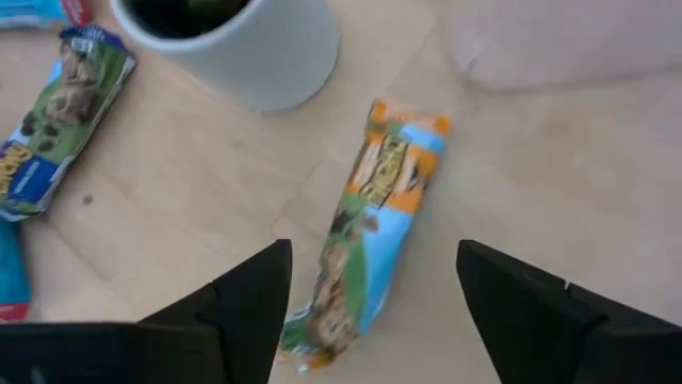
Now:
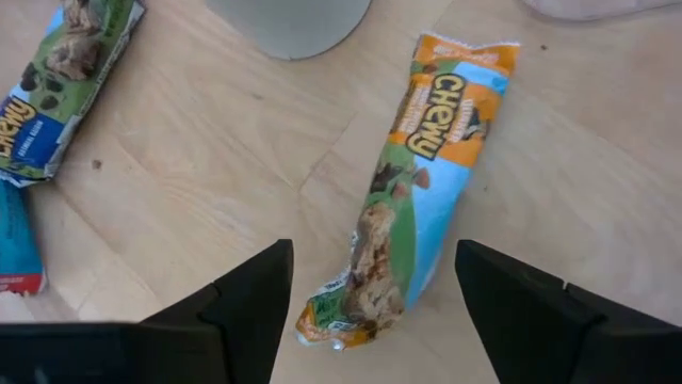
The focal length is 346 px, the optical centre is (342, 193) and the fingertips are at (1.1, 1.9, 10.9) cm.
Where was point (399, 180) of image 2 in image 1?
[352, 225]
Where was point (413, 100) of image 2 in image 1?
[366, 156]
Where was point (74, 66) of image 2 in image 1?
[70, 114]
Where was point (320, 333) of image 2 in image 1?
[286, 356]
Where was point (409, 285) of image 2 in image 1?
[362, 314]
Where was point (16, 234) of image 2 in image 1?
[8, 265]
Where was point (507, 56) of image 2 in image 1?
[443, 121]
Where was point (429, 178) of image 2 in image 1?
[378, 223]
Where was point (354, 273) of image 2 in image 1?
[315, 304]
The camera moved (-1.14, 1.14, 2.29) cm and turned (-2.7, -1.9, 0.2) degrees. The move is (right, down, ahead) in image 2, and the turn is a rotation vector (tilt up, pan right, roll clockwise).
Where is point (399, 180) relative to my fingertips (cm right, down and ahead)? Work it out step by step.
Same point in image 1: (352, 225)
Lens distortion: small
Corrected for the turn = (352, 225) rotated by (2.7, 1.9, -0.2) degrees = (364, 209)
Disparity in x = 364 − 399 = -35 px
Pixels from centre = 364 − 342 = 22 px
Depth = (focal length × move right − pixels from centre × move ahead) ÷ disparity = (346 × (-1.14) − 22 × 2.29) ÷ (-35) = (-394.44 − 50.38) ÷ (-35) = -444.82 ÷ (-35) = 12.7 cm
Right of the camera = (x − centre x) × depth ÷ focal length = (399 − 342) × 12.7 ÷ 346 = 2.1 cm
Down from the camera = (y − centre y) × depth ÷ focal length = (180 − 193) × 12.7 ÷ 346 = -0.5 cm
Offset = (right, down, depth) − fingertips = (2.1, -0.5, 12.7) − (1.1, 1.9, 10.9) = (1.0, -2.4, 1.8) cm
Would the fingertips close on that exact spot? no
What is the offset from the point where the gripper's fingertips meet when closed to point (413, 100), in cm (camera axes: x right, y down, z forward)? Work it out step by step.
Same point in image 1: (366, 156)
Lens distortion: small
Corrected for the turn = (366, 156) rotated by (2.7, 1.9, -0.2) degrees = (378, 139)
Disparity in y = 139 − 100 = 39 px
Pixels from centre = 139 − 193 = -54 px
Depth = (focal length × move down − pixels from centre × move ahead) ÷ disparity = (346 × 1.14 − (-54) × 2.29) ÷ 39 = (394.44 − (-123.66)) ÷ 39 = 518.1 ÷ 39 = 13.3 cm
Right of the camera = (x − centre x) × depth ÷ focal length = (413 − 342) × 13.3 ÷ 346 = 2.7 cm
Down from the camera = (y − centre y) × depth ÷ focal length = (100 − 193) × 13.3 ÷ 346 = -3.6 cm
Offset = (right, down, depth) − fingertips = (2.7, -3.6, 13.3) − (1.1, 1.9, 10.9) = (1.6, -5.5, 2.4) cm
Would the fingertips close on that exact spot? no
